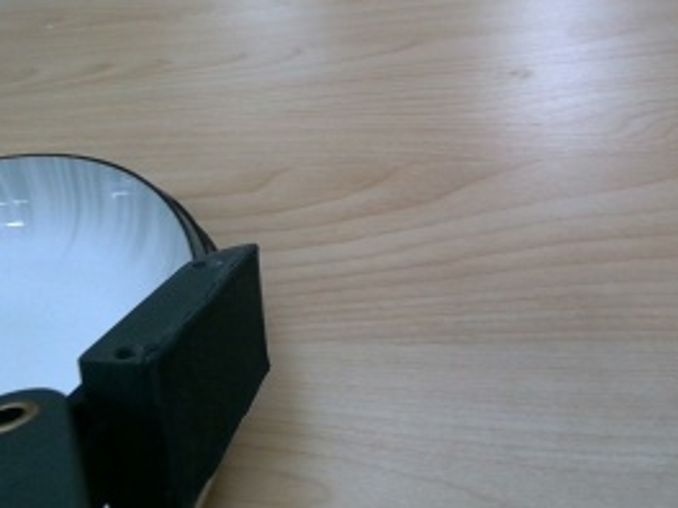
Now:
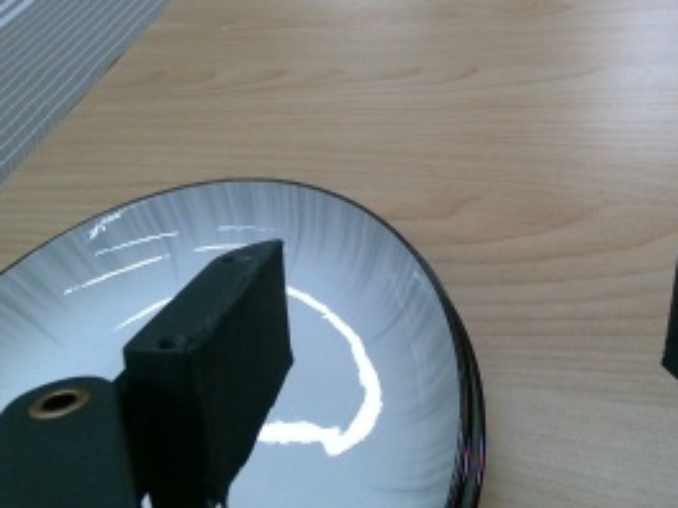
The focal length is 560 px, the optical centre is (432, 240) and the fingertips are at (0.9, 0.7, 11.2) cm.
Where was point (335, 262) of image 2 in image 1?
[113, 235]
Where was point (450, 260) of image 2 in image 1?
[255, 229]
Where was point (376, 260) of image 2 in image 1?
[147, 229]
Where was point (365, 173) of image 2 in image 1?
[181, 155]
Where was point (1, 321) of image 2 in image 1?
out of view
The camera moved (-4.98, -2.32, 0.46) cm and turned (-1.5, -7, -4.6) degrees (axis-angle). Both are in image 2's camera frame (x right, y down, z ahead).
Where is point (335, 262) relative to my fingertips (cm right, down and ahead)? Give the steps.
Same point in image 1: (113, 235)
Lens distortion: small
With the camera's turn undone = (113, 235) rotated by (1.5, 7, 4.6) degrees = (200, 200)
Parallax in x = 200 - 335 = -135 px
Pixels from centre = 200 - 432 = -232 px
Depth = (focal length × move right - pixels from centre × move ahead) / parallax = (560 × (-4.98) - (-232) × 0.46) / (-135) = (-2788.8 - (-106.72)) / (-135) = -2682.08 / (-135) = 19.9 cm
Right of the camera = (x - centre x) × depth / focal length = (335 - 432) × 19.9 / 560 = -3.4 cm
Down from the camera = (y - centre y) × depth / focal length = (262 - 240) × 19.9 / 560 = 0.8 cm
From the fingertips = (right, down, depth) - fingertips = (-3.4, 0.8, 19.9) - (0.9, 0.7, 11.2) = (-4.3, 0.1, 8.7) cm
Between the fingers? no
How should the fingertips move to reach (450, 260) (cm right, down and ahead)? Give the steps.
Same point in image 1: (255, 229)
Lens distortion: small
With the camera's turn undone = (255, 229) rotated by (1.5, 7, 4.6) degrees = (330, 204)
Parallax in x = 330 - 450 = -120 px
Pixels from centre = 330 - 432 = -102 px
Depth = (focal length × move right - pixels from centre × move ahead) / parallax = (560 × (-4.98) - (-102) × 0.46) / (-120) = (-2788.8 - (-46.92)) / (-120) = -2741.88 / (-120) = 22.8 cm
Right of the camera = (x - centre x) × depth / focal length = (450 - 432) × 22.8 / 560 = 0.7 cm
Down from the camera = (y - centre y) × depth / focal length = (260 - 240) × 22.8 / 560 = 0.8 cm
From the fingertips = (right, down, depth) - fingertips = (0.7, 0.8, 22.8) - (0.9, 0.7, 11.2) = (-0.2, 0.1, 11.6) cm
Between the fingers? no
